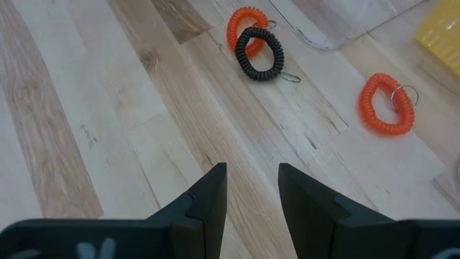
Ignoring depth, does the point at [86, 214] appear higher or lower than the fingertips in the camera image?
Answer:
lower
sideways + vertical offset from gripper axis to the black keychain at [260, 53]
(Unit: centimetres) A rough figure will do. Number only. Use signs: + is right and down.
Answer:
2, -5
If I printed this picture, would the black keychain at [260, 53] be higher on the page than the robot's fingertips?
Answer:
yes
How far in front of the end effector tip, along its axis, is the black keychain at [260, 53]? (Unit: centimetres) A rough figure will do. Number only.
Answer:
15
